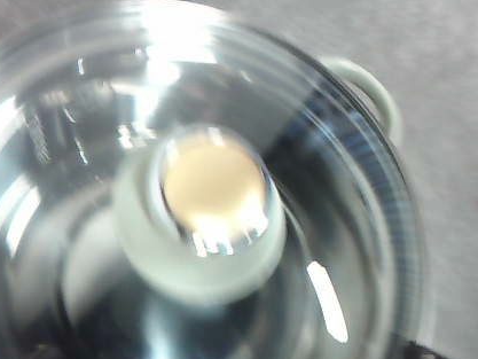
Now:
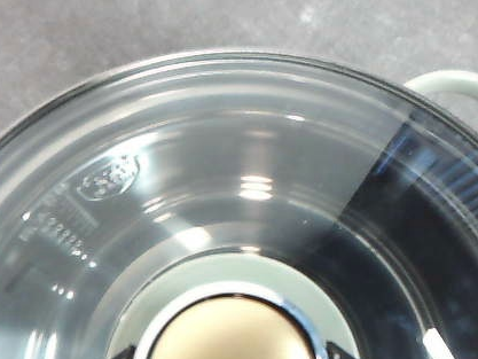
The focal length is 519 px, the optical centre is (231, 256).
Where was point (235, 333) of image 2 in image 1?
[219, 163]
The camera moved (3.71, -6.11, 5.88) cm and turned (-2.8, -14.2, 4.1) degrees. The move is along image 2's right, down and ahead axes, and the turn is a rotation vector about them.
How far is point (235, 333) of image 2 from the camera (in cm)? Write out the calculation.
Match in image 1: (219, 163)
Lens distortion: small
Without the rotation = (219, 163) rotated by (2.8, 14.2, -4.1) degrees = (342, 130)
Disparity in y = 130 - 333 = -203 px
Pixels from centre = 130 - 256 = -126 px
Depth = (focal length * move down - pixels from centre * move ahead) / disparity = (519 * (-6.11) - (-126) * 5.88) / (-203) = (-3171.09 - (-740.88)) / (-203) = -2430.21 / (-203) = 12.0 cm
